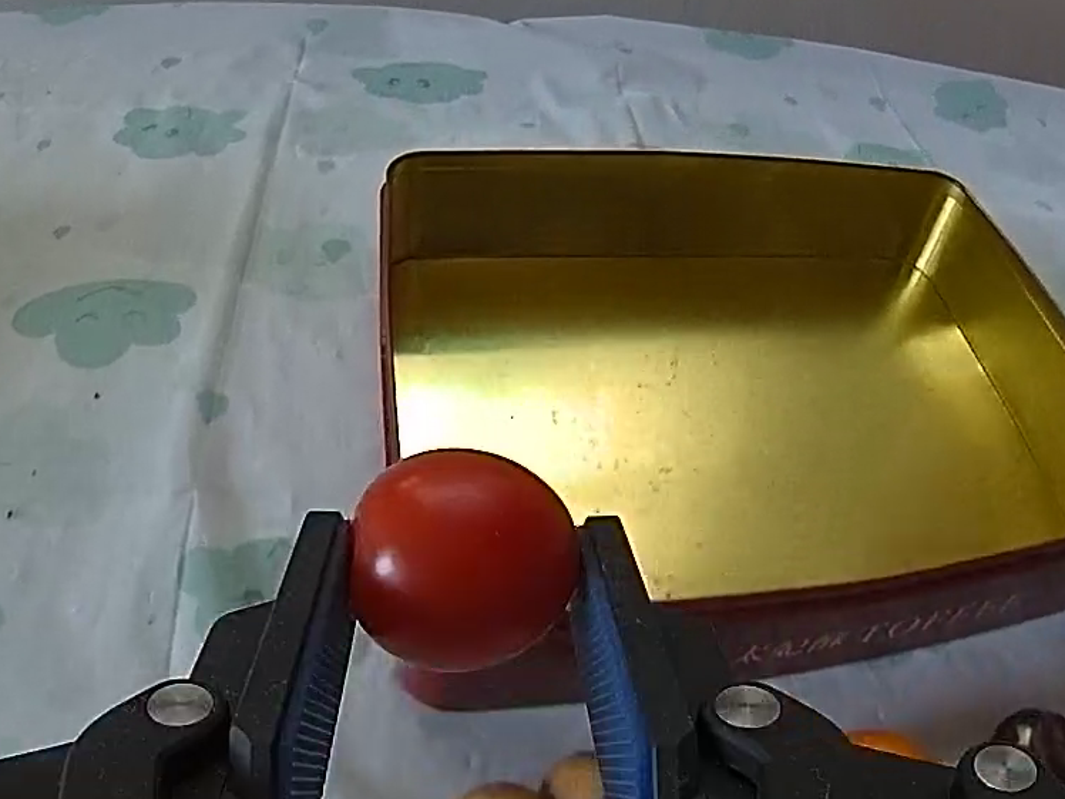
Starting at the camera, which would the arm touch after the shorter straight move, the red tomato at (466,551) or the dark cherry at (1051,738)? the red tomato
If the picture were mirrored vertically, on which side of the dark cherry at (1051,738) would the red tomato at (466,551) show up, left or right? left
For someone facing the camera, would it be right to tell them the red tomato at (466,551) is on their right compared to the dark cherry at (1051,738)? yes
Trimming the image upward from its lower edge, which of the dark cherry at (1051,738) or the red tomato at (466,551) is the first to be trimmed off? the dark cherry
